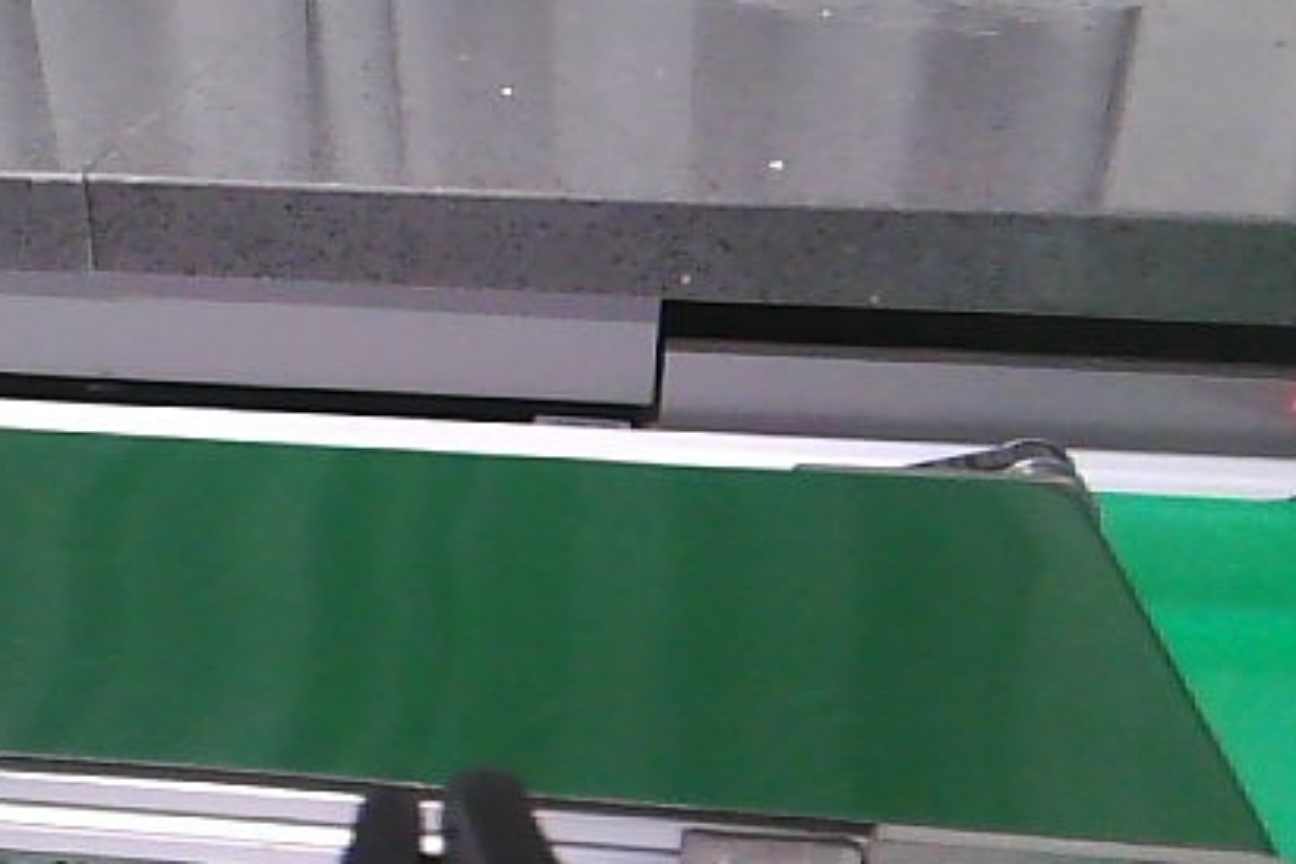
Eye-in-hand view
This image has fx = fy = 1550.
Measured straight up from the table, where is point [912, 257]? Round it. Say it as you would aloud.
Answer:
Eight centimetres
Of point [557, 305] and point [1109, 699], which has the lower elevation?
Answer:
Point [557, 305]
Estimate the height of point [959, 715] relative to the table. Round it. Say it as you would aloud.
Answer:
Seven centimetres
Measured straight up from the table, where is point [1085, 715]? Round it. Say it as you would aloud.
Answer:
Seven centimetres
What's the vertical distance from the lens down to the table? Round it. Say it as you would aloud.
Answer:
Twenty-six centimetres
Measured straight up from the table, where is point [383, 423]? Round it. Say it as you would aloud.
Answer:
Zero centimetres
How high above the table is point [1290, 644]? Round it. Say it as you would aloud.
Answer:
Zero centimetres
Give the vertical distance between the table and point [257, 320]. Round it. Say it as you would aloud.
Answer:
Four centimetres
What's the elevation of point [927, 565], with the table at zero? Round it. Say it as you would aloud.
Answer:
Seven centimetres
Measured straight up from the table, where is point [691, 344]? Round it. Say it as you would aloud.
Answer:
Three centimetres
